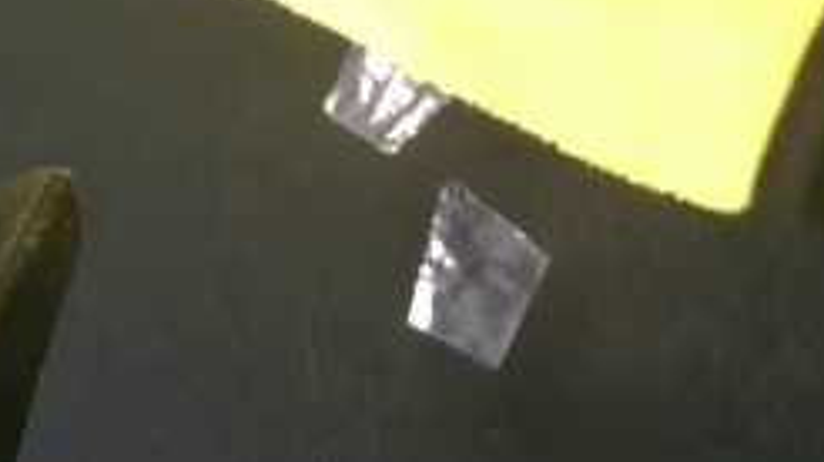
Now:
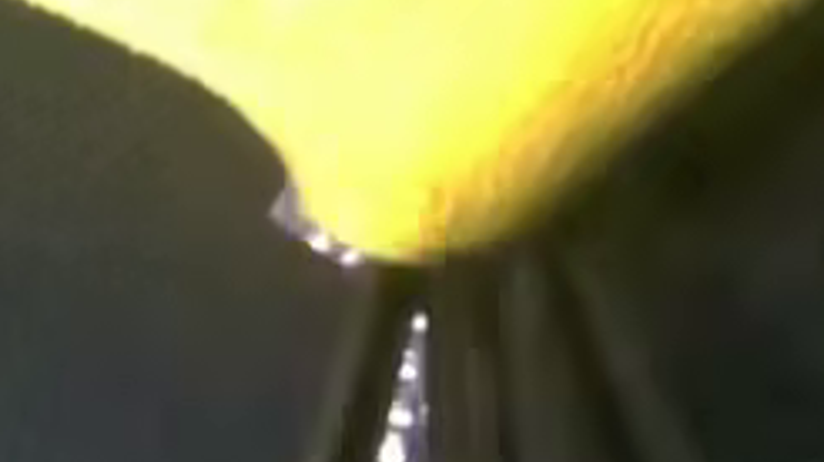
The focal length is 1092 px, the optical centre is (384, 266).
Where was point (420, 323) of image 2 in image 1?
[445, 192]
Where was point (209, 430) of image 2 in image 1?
[268, 299]
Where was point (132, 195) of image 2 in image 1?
[212, 100]
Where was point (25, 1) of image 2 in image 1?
out of view
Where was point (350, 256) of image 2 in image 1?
[389, 142]
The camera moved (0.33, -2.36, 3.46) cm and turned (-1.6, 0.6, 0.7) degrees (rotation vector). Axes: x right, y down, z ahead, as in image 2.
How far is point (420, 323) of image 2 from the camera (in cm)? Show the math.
Same point in image 1: (445, 192)
Lens distortion: small
With the camera's turn undone = (445, 192) rotated by (1.6, -0.6, -0.7) degrees = (433, 161)
Parallax in y = 161 - 323 = -162 px
Pixels from centre = 161 - 266 = -105 px
Depth = (focal length × move down - pixels from centre × move ahead) / parallax = (1092 × (-2.36) - (-105) × 3.46) / (-162) = (-2577.12 - (-363.3)) / (-162) = -2213.82 / (-162) = 13.7 cm
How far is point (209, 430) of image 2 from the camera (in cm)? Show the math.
Same point in image 1: (268, 299)
Lens distortion: small
With the camera's turn undone = (268, 299) rotated by (1.6, -0.6, -0.7) degrees = (257, 270)
Parallax in y = 270 - 430 = -160 px
Pixels from centre = 270 - 266 = 4 px
Depth = (focal length × move down - pixels from centre × move ahead) / parallax = (1092 × (-2.36) - 4 × 3.46) / (-160) = (-2577.12 - 13.84) / (-160) = -2590.96 / (-160) = 16.2 cm
